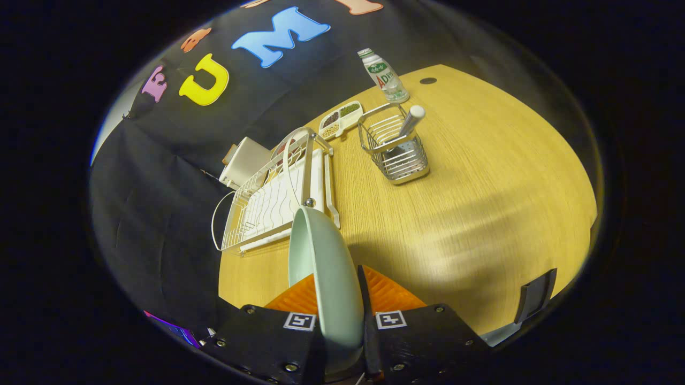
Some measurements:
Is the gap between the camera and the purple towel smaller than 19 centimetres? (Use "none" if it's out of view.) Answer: none
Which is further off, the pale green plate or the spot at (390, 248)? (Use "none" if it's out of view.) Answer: the spot at (390, 248)
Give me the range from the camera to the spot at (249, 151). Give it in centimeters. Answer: 57.5 centimetres
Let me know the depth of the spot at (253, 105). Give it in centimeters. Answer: 60.0 centimetres
